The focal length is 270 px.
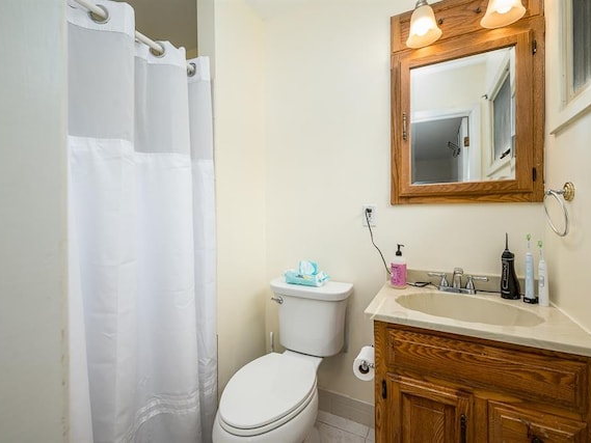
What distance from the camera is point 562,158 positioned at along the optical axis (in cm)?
98

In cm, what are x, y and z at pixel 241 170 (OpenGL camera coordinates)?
(-31, 30, -160)

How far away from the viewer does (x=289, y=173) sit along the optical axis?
5.59 feet

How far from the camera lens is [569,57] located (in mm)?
938

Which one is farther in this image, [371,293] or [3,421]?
[371,293]

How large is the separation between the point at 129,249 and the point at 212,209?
1.35 ft

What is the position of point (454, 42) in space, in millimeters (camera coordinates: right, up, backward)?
(759, 857, -1287)

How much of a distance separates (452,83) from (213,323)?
64.8 inches

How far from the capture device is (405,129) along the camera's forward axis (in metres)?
1.38

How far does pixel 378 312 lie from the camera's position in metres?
1.00

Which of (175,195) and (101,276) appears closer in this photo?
(101,276)

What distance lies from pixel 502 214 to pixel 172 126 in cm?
151

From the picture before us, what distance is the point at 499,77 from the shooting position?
1231 mm

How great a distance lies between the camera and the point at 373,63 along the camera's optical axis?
147 cm

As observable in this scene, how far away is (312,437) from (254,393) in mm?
502

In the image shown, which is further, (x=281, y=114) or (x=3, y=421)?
(x=281, y=114)

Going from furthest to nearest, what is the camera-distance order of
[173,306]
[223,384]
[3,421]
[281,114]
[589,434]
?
[281,114], [223,384], [173,306], [589,434], [3,421]

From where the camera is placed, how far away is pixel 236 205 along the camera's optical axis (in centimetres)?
156

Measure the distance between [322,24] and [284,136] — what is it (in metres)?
0.67

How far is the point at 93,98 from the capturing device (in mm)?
970

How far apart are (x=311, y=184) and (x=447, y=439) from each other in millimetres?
1272

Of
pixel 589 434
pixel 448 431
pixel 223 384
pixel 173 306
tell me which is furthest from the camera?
pixel 223 384

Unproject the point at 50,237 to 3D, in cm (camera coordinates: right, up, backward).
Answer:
(-30, -2, -34)
